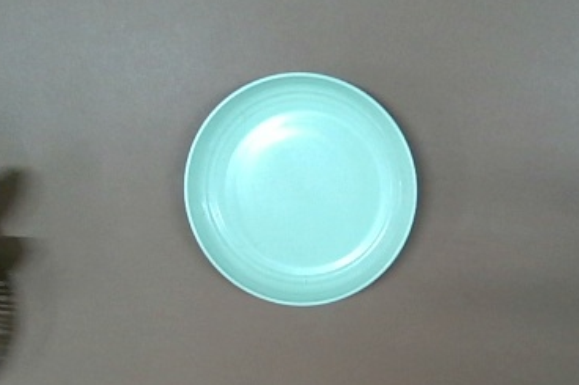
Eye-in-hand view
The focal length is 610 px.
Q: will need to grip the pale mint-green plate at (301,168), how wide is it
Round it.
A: ~20 cm
